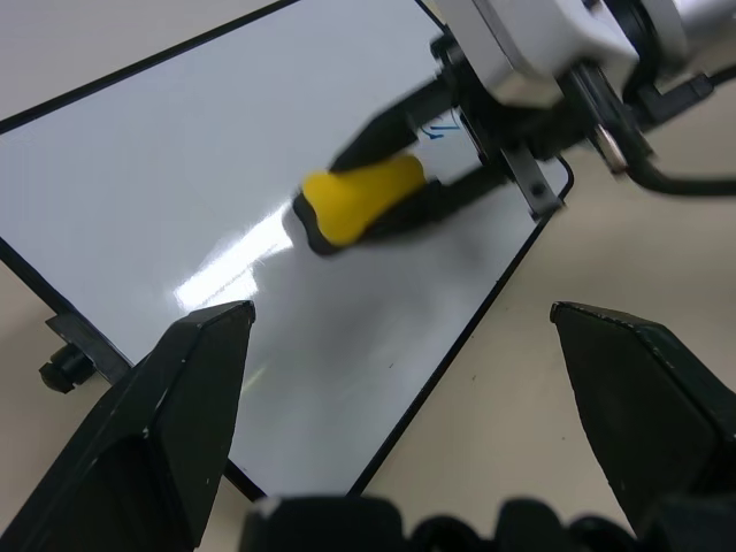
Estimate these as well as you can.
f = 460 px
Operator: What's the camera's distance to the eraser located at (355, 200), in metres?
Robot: It's 0.200 m away.
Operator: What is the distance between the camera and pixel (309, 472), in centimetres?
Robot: Approximately 17.7 cm.
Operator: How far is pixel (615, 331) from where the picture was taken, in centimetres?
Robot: Around 8.1 cm.
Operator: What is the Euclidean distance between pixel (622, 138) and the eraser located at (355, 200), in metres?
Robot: ~0.109 m
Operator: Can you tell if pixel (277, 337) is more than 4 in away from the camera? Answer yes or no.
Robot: yes
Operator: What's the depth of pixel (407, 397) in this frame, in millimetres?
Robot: Somewhere near 204 mm.
